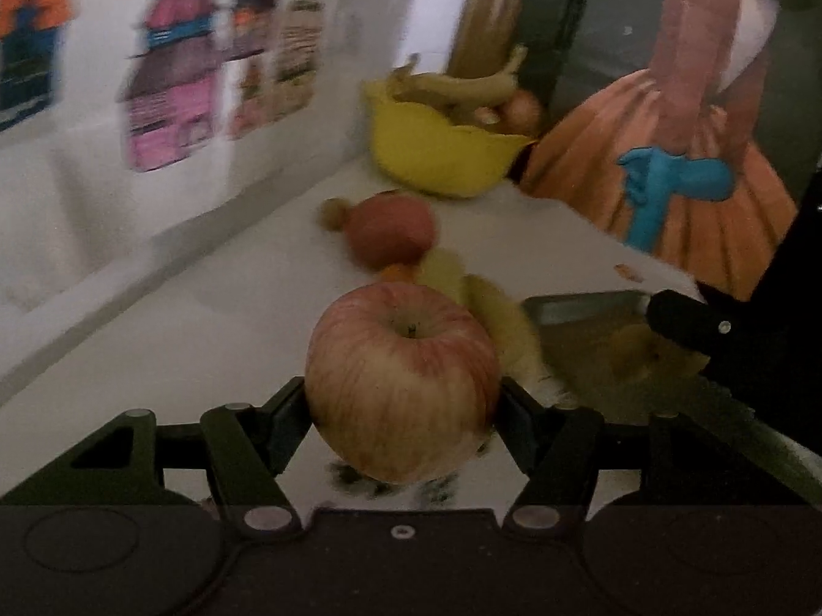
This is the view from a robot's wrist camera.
farther target (the red apple seen at column 403, row 369, the yellow bowl) = The yellow bowl
the red apple seen at column 403, row 369 width, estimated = 0.056 metres
